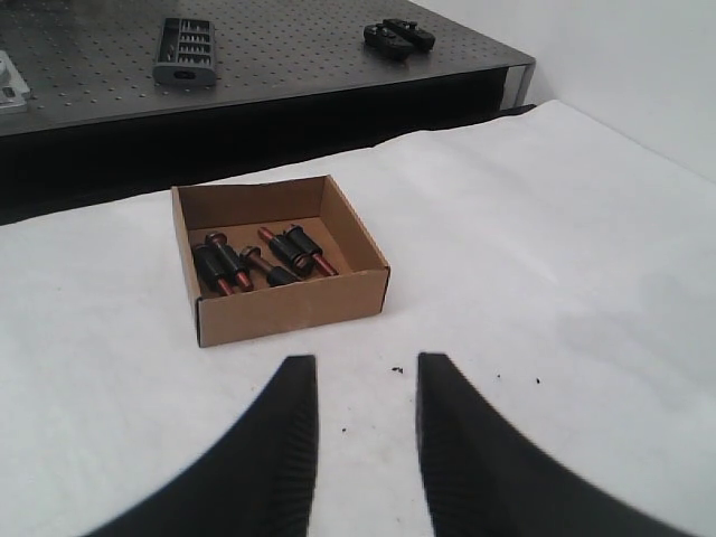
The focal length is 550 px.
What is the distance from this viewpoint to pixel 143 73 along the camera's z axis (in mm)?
648

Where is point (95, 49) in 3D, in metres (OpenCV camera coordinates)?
(-0.322, -0.238, 0.682)

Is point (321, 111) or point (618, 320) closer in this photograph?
point (618, 320)

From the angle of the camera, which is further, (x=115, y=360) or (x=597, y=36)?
(x=597, y=36)

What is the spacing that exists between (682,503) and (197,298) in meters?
0.346

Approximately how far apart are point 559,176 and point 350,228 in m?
0.344

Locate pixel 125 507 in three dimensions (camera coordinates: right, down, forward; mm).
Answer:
(-131, 148, 313)

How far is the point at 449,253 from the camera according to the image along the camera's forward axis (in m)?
0.541

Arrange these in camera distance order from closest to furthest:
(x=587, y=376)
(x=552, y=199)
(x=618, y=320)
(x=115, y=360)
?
(x=115, y=360)
(x=587, y=376)
(x=618, y=320)
(x=552, y=199)

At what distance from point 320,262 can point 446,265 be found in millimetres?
125

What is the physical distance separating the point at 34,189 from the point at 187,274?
248 millimetres

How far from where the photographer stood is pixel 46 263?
1.495ft

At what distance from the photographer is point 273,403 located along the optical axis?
0.306 ft

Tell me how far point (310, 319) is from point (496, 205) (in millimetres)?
292

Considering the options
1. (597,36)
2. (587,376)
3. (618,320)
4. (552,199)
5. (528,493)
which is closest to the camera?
(528,493)

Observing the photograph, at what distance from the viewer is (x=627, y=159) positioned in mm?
763

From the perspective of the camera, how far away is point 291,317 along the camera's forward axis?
421 mm

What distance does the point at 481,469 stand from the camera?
0.242ft

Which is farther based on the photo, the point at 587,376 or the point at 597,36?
the point at 597,36

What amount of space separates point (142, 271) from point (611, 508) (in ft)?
1.478

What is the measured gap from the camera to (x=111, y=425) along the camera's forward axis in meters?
0.351

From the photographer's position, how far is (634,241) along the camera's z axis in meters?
0.603

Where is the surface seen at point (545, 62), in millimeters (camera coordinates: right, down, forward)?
(297, -291, 887)
